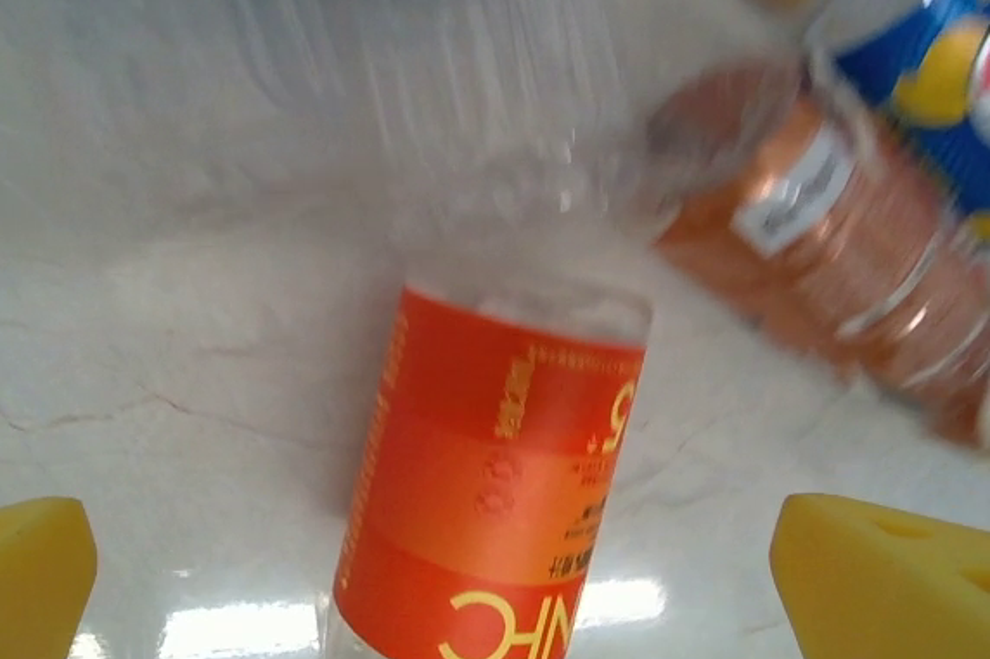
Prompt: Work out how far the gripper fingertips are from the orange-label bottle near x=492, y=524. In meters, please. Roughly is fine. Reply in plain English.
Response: The orange-label bottle near x=492, y=524 is 0.05 meters away.

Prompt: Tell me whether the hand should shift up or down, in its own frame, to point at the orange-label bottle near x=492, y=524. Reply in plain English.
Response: Move the gripper down.

